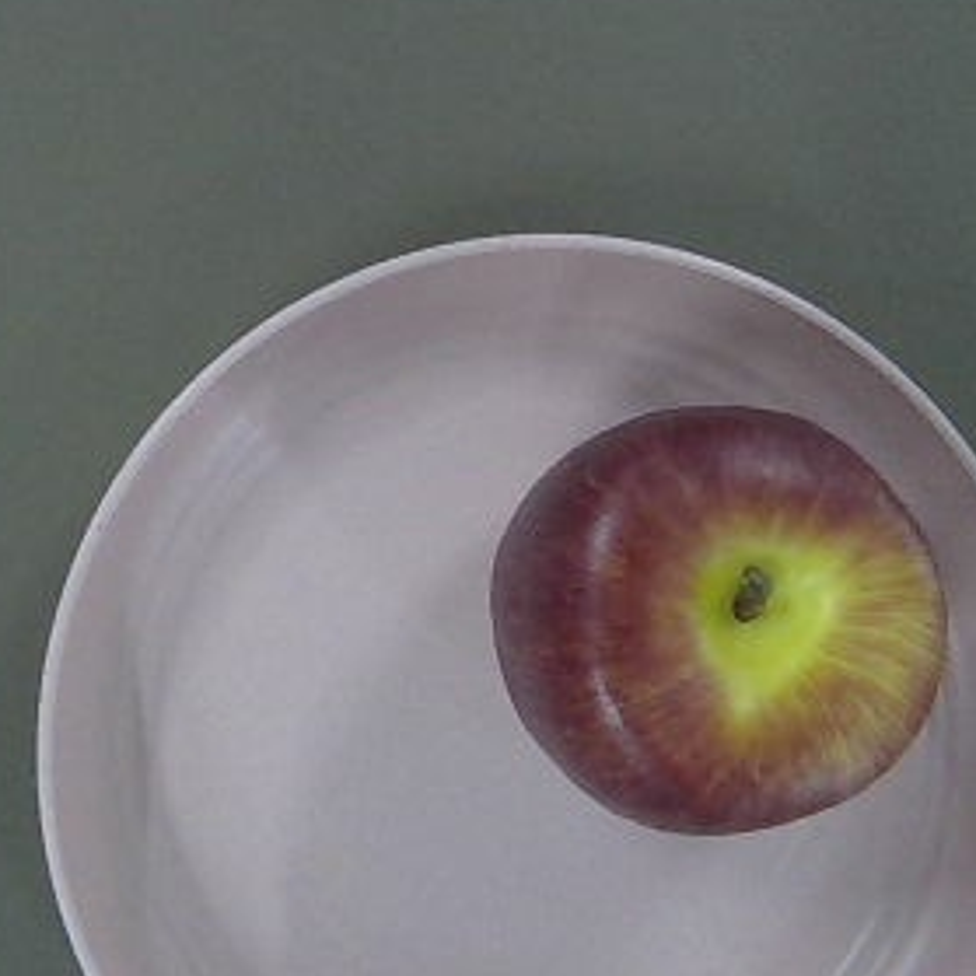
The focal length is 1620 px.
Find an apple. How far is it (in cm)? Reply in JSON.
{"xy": [718, 613], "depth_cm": 27.3}
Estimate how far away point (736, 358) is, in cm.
33.3
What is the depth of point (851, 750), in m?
0.269
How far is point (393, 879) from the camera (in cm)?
33.8
